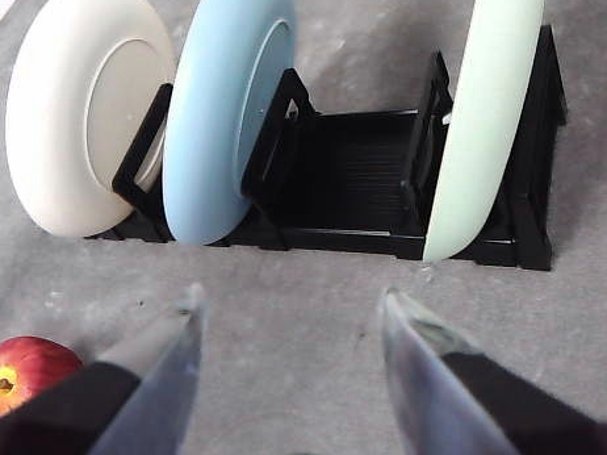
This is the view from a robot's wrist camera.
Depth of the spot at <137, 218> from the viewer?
48.5 cm
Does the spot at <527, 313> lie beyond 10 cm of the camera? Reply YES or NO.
YES
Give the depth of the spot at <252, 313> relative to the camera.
41.9 cm
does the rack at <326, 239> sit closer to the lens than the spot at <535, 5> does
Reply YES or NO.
NO
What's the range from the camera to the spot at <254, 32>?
31.8 cm
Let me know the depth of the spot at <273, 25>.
34.6 cm
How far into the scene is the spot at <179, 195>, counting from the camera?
31.9 cm
